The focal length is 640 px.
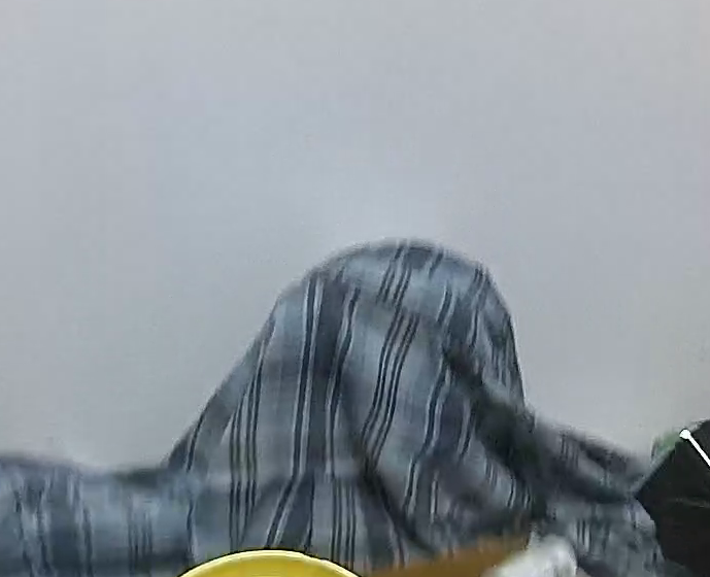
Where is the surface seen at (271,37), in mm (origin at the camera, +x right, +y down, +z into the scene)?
(-63, -216, 506)

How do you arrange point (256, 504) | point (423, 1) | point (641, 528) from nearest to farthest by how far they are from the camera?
point (256, 504), point (641, 528), point (423, 1)

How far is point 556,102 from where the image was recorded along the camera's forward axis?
574 mm

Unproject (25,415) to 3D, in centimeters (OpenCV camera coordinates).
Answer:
(-28.3, 10.0, 48.6)

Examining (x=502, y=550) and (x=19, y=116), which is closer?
(x=502, y=550)

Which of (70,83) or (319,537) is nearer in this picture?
(319,537)

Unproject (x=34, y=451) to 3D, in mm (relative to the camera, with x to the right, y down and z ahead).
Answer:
(-279, 133, 490)

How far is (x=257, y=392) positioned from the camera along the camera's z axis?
14.67 inches

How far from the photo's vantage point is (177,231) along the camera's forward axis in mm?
505

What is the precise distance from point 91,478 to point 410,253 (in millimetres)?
280

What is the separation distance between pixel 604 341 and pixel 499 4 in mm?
344

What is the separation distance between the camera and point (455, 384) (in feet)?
1.361

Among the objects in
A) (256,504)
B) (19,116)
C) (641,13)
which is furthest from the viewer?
(641,13)

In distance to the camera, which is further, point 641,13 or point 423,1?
point 641,13

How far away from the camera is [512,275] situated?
0.582m

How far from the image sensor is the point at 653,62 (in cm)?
59.6

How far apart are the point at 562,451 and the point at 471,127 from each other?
292mm

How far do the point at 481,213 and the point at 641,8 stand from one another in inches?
12.27

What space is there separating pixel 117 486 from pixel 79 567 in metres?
0.076

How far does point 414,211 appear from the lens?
553 millimetres

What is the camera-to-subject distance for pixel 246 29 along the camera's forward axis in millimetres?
501

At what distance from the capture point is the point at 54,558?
35.1 centimetres

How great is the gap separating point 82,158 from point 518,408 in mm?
385
